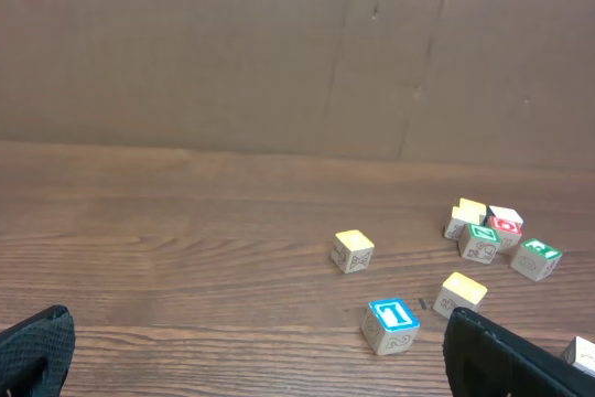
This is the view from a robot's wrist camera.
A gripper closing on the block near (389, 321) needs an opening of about 4.1cm.
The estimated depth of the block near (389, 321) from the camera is 28.0cm.
